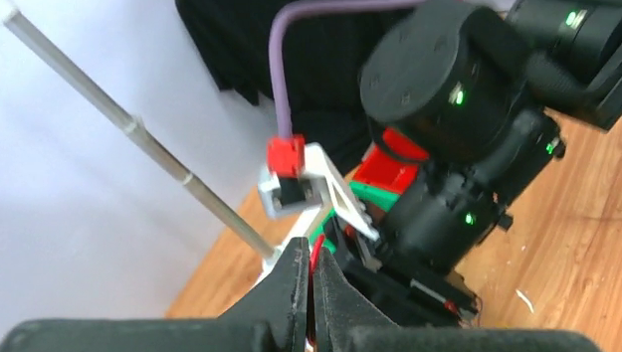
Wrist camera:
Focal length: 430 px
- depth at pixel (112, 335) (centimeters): 3
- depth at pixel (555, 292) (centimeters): 49
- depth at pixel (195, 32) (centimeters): 76
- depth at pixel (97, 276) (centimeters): 74
